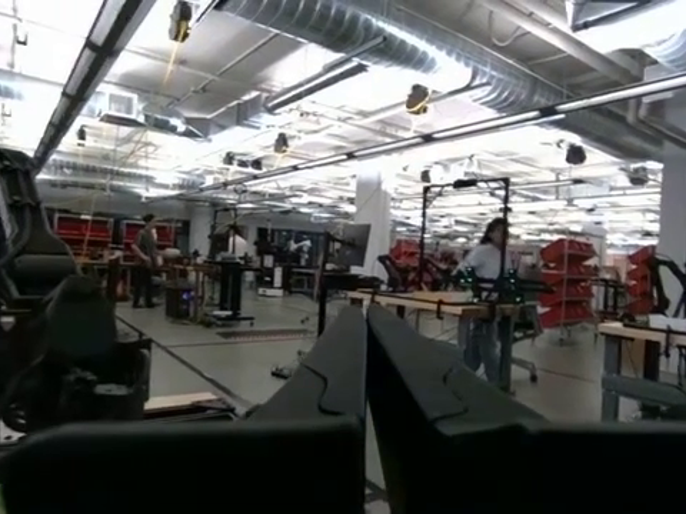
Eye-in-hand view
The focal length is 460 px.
Okay, how far behind the point at (x=319, y=27) does the point at (x=538, y=227) sit?
[a] 5.4 metres
[b] 0.8 metres
[c] 2.8 metres
[d] 1.5 metres

c

Please give distance of the point at (x=650, y=403) from the point at (x=538, y=227).
[a] 7.1 metres
[b] 1.7 metres
[c] 0.9 metres
[d] 3.5 metres

d

What's the camera depth reading for the point at (x=520, y=210)?
[a] 11.1 metres
[b] 21.9 metres
[c] 2.8 metres
[d] 5.6 metres

d

What's the z-distance of the point at (x=375, y=114) from the camera?
[a] 5.1 metres
[b] 3.5 metres

a

Estimate depth: the point at (x=499, y=373).
[a] 3.8 metres
[b] 7.6 metres
[c] 1.9 metres
[d] 15.4 metres

a

Which one is farther, camera-wise: the point at (x=650, y=403) or the point at (x=363, y=283)?
[a] the point at (x=650, y=403)
[b] the point at (x=363, y=283)

b

